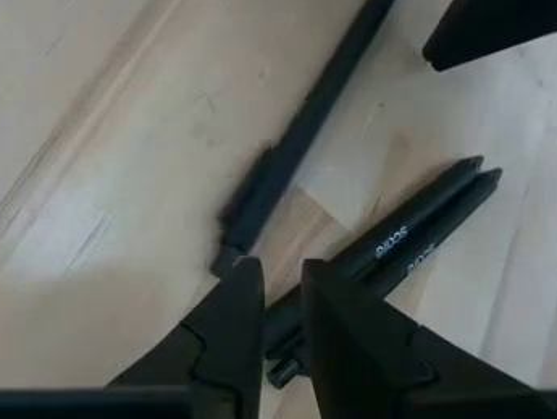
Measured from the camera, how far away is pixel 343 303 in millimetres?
85

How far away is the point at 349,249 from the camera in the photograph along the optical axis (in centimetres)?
18.2

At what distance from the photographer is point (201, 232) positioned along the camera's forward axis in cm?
15.1

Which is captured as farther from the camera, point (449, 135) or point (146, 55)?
point (449, 135)

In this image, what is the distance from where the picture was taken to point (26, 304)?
0.121 meters

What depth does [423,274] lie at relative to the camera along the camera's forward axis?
20.9 centimetres

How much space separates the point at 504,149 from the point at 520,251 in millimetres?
48

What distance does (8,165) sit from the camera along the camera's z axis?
0.394 ft

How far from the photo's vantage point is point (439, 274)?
0.707 ft

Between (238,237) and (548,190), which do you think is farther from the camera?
(548,190)

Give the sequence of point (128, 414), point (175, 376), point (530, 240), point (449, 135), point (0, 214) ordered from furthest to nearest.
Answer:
1. point (530, 240)
2. point (449, 135)
3. point (0, 214)
4. point (175, 376)
5. point (128, 414)

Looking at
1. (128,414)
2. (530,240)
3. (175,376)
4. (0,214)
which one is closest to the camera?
(128,414)

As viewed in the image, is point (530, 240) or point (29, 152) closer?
point (29, 152)

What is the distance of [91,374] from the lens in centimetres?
12.9

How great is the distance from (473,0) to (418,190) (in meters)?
0.073

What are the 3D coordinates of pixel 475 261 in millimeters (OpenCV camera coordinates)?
(83, 22, 231)

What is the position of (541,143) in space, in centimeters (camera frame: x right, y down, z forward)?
(13.2, -3.4, 27.3)

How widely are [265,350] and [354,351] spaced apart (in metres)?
0.088

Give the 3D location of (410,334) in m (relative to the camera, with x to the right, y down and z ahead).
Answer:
(0.018, 0.017, 0.074)

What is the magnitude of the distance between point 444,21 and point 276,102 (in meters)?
0.083

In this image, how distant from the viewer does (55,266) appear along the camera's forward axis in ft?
0.411
